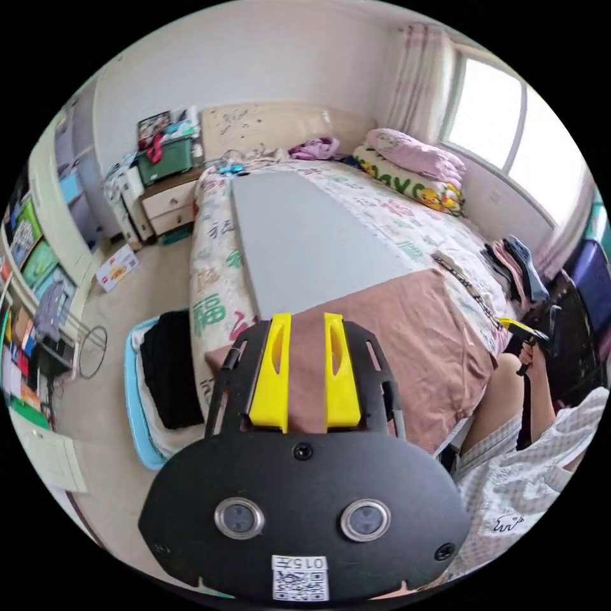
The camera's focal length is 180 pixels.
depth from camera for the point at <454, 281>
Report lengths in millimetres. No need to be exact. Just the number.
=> 519
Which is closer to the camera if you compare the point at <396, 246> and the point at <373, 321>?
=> point at <373, 321>
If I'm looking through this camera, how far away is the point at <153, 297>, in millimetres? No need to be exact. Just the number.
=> 967
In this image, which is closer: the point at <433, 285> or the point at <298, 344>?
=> point at <298, 344>
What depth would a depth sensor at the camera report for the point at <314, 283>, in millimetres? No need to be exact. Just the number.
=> 443
